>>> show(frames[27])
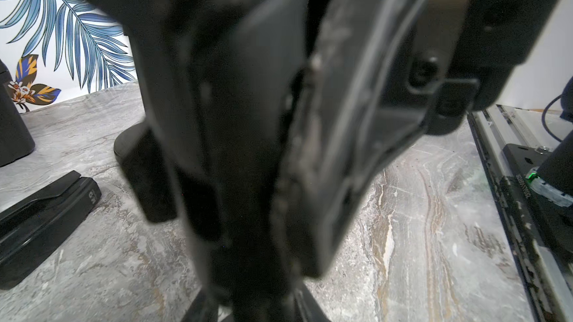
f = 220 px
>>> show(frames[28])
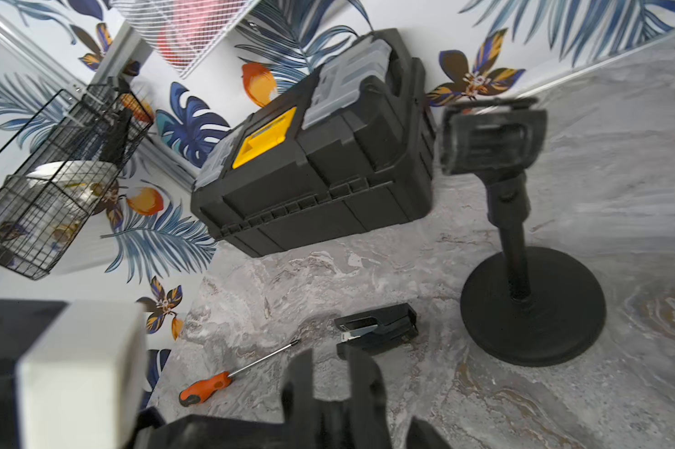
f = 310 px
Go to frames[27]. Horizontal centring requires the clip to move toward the right.
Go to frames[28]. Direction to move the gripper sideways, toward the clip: right.
